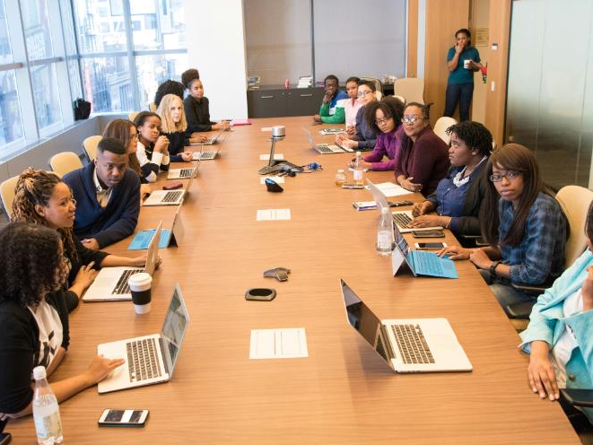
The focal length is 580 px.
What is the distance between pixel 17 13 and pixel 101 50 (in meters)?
2.41

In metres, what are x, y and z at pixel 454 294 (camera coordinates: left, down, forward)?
(-0.66, 0.30, 2.49)

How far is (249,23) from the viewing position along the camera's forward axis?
9.73m

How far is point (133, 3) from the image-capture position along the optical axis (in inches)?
382

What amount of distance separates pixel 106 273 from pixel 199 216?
982mm

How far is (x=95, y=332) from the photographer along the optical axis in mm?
2237

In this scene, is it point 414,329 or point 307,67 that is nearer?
point 414,329

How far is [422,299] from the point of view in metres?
2.45

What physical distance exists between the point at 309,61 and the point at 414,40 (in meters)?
1.77

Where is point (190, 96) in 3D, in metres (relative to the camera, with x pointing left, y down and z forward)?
(1.31, -1.56, 7.05)

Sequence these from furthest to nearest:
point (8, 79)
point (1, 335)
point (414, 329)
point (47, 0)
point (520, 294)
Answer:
point (47, 0) → point (8, 79) → point (520, 294) → point (414, 329) → point (1, 335)

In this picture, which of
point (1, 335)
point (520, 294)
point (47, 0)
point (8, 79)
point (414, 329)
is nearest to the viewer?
point (1, 335)

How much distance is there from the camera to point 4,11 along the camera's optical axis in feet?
24.3

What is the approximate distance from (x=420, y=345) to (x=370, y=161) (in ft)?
10.7

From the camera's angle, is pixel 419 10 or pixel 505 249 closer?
pixel 505 249

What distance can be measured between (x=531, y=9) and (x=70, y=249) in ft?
20.1

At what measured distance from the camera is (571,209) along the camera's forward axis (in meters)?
2.90

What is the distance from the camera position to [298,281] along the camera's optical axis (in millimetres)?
2644

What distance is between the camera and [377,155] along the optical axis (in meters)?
5.18

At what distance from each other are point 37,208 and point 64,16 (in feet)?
26.4

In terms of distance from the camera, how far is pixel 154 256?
264 centimetres

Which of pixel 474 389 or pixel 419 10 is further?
pixel 419 10

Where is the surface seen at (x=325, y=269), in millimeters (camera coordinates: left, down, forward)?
(-135, 223, 2770)
